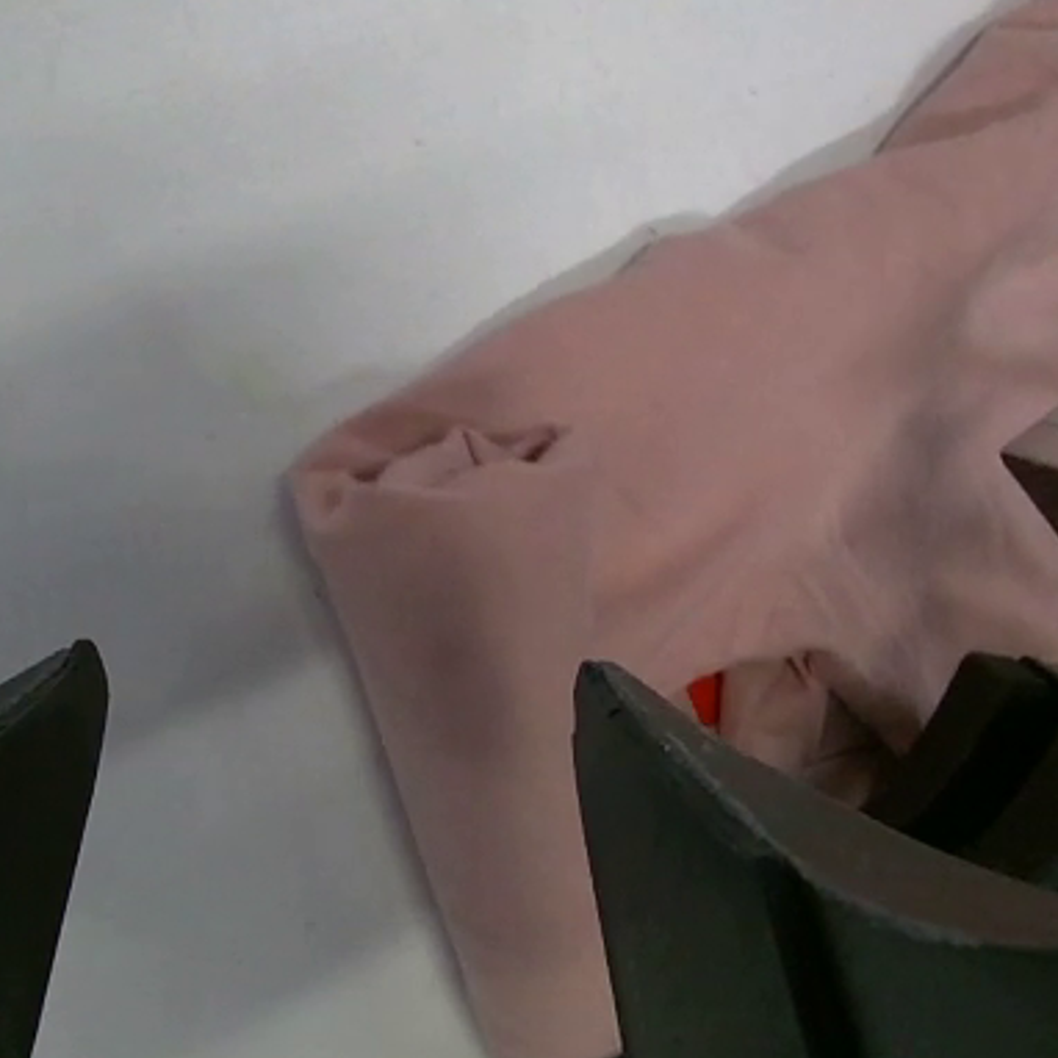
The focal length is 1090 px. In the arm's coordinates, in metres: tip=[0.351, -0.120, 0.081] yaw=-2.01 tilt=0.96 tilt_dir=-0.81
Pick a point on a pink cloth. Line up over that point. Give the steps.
Pink cloth: pixel (718, 461)
Going straight down, the gripper lands at: (187, 637)
Error right in the picture ≈ 0.123 m
Error up in the picture ≈ 0.039 m
Picture right, in the arm's axes = (cos(yaw), sin(yaw)) = (cos(-2.01), sin(-2.01)) = (-0.425, -0.905)
Picture up, in the arm's axes = (-sin(yaw), cos(yaw)) = (0.905, -0.425)
Move = error right × picture right + error up × picture up = 0.123 × (-0.425, -0.905) + 0.039 × (0.905, -0.425) = (-0.017, -0.128) m
Target = tip + move = (0.351, -0.120) + (-0.017, -0.128) = (0.334, -0.248) m
Length of the move = √((-0.017)² + (-0.128)²) = 0.129 m
Already lined up (within 0.02 m)? 0.129 ≥ 0.02, so no
